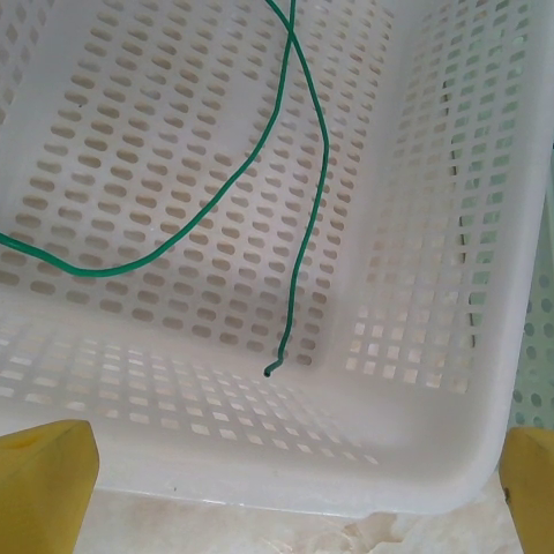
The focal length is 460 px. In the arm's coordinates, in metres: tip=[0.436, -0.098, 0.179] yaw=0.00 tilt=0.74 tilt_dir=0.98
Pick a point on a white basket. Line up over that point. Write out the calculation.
White basket: at (94, 118)
Where the gripper would land: (192, 397)
Gap right in the picture ≈ -0.040 m
Gap up in the picture ≈ 0.134 m
Picture right, in the arm's axes = (cos(yaw), sin(yaw)) = (cos(0.00), sin(0.00)) = (1.000, 0.000)
Picture up, in the arm's axes = (-sin(yaw), cos(yaw)) = (0.000, 1.000)
Move = gap right · picture right + gap up · picture up = -0.040 · (1.000, 0.000) + 0.134 · (0.000, 1.000) = (-0.040, 0.134) m
Target = tip + move = (0.436, -0.098) + (-0.040, 0.134) = (0.396, 0.036) m
Distance to move = √((-0.040)² + 0.134²) = 0.140 m
Lined up to begin with (within 0.02 m)? 0.140 ≥ 0.02, so no
